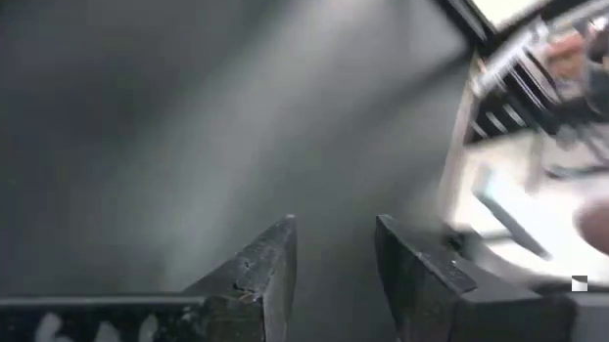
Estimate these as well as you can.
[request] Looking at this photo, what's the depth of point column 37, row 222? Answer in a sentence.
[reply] Judging by eye, point column 37, row 222 is 0.218 m from the camera.
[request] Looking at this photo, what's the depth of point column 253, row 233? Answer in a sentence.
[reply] Judging by eye, point column 253, row 233 is 0.296 m from the camera.
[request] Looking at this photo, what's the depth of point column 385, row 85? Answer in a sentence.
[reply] Judging by eye, point column 385, row 85 is 0.447 m from the camera.
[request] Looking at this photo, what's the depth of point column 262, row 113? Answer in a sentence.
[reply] Judging by eye, point column 262, row 113 is 0.332 m from the camera.
